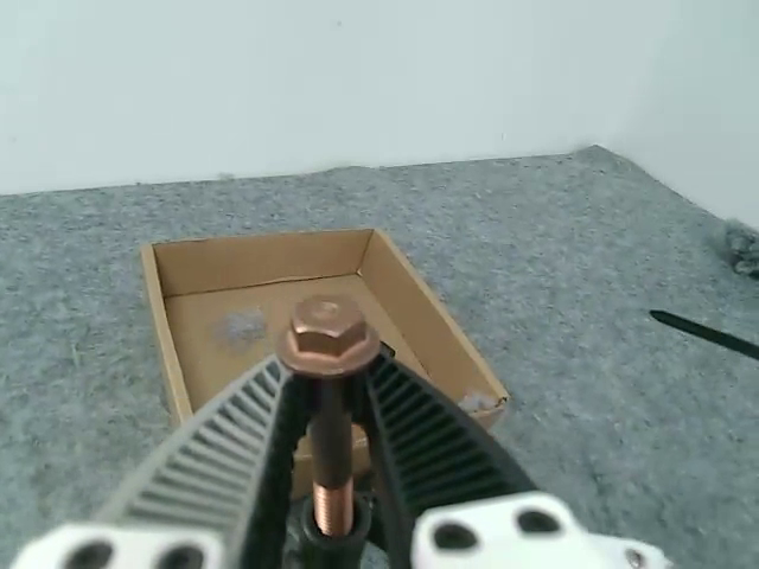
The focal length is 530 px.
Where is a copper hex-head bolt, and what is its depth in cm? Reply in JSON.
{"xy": [327, 340], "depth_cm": 10.5}
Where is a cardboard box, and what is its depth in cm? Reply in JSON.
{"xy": [202, 281], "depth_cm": 32.3}
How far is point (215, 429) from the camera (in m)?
0.092
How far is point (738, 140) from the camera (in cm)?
56.0
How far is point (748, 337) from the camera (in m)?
0.409
